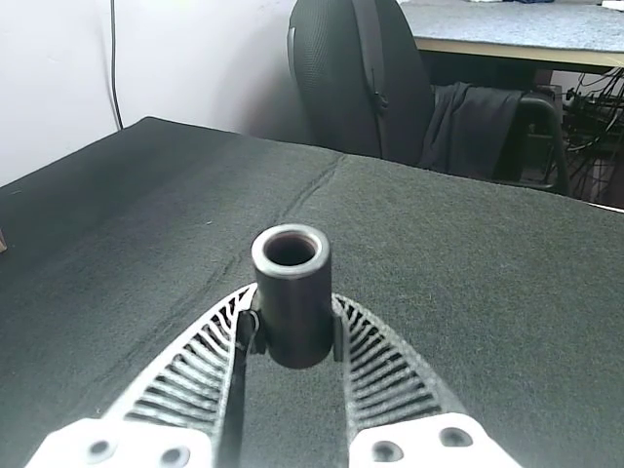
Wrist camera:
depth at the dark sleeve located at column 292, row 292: 10.6 cm
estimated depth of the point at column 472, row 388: 24.5 cm
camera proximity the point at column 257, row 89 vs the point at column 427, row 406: the point at column 427, row 406
